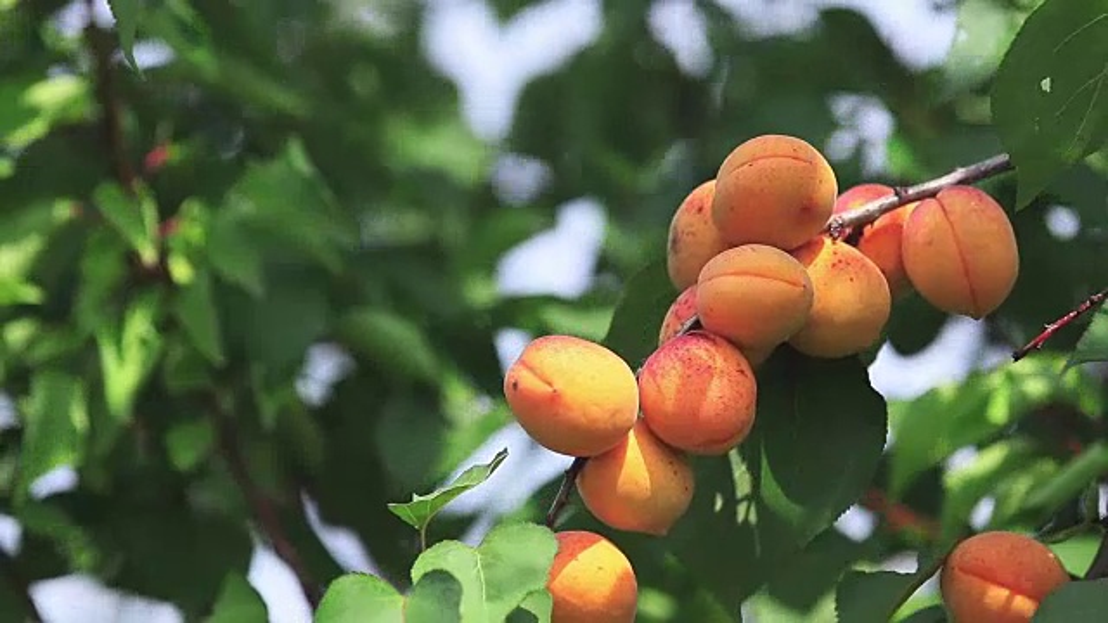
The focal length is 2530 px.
<question>What is the direct line distance between the apricot at pixel <961, 251> and the green leaf at pixel <816, 438>? In mm, please. Digits only.</question>
<answer>86</answer>
<question>whats closer to the camera pixel <47, 315> or the apricot at pixel <961, 251></question>
<answer>apricot at pixel <961, 251></answer>
<question>Let me know the depth of the green leaf at pixel <816, 438>. In mm, please. Digits only.</question>
<answer>907</answer>
